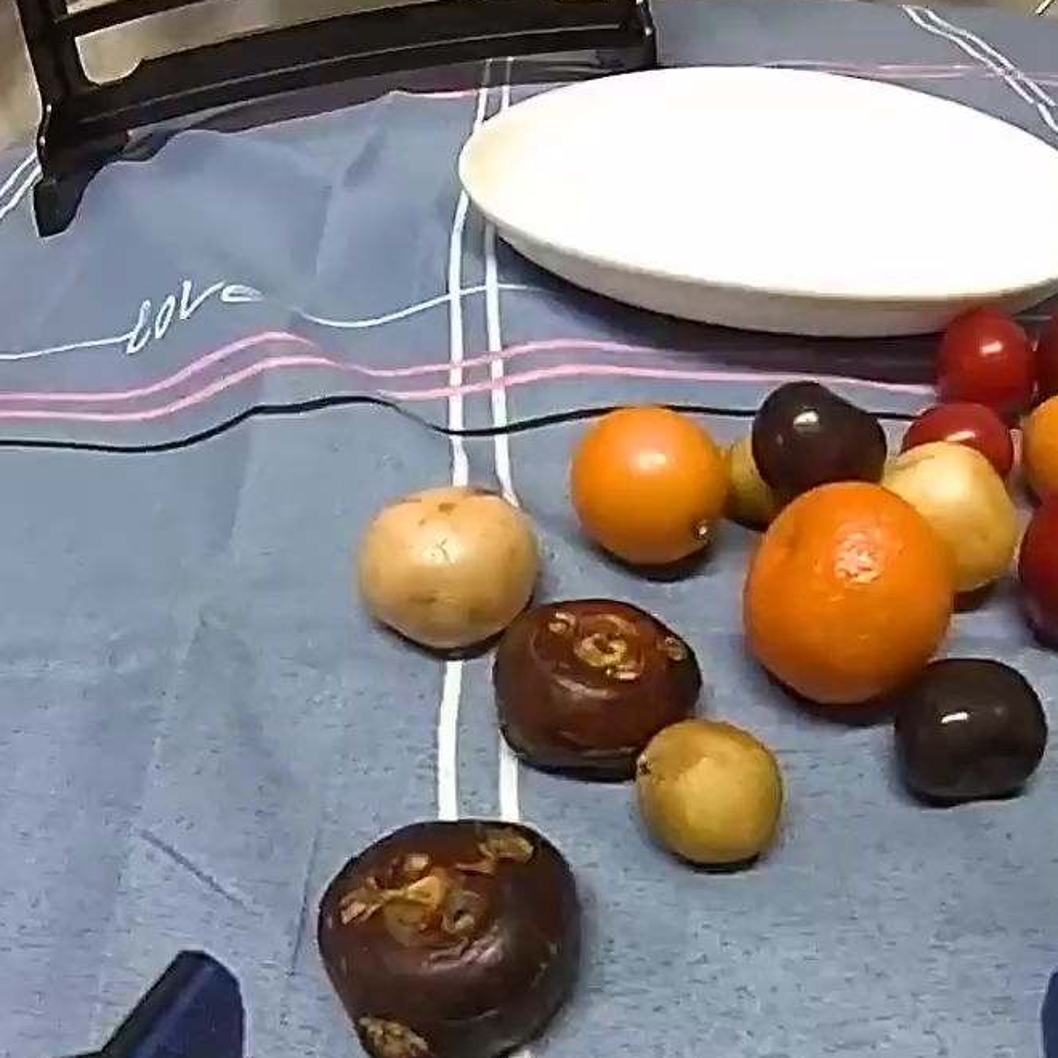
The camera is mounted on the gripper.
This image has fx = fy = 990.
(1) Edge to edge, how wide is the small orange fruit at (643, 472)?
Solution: Approximately 1.5 inches.
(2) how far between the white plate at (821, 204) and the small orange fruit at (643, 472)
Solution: Approximately 8.7 inches.
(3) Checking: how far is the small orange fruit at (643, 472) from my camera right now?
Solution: Approximately 8.8 inches.
